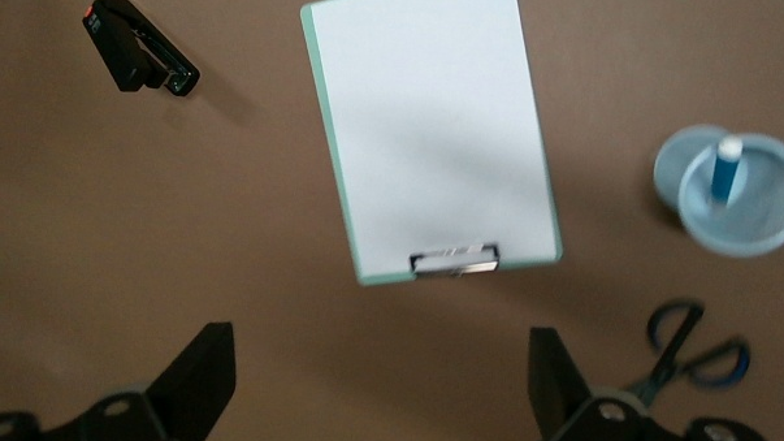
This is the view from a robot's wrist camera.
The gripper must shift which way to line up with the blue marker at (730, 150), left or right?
Right.
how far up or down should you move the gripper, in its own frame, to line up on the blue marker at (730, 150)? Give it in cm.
Up: 4.1 centimetres.
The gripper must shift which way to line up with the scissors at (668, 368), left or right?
Right.
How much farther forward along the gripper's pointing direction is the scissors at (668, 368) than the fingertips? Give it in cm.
31.0 centimetres.
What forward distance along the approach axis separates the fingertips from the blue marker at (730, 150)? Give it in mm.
195 millimetres.
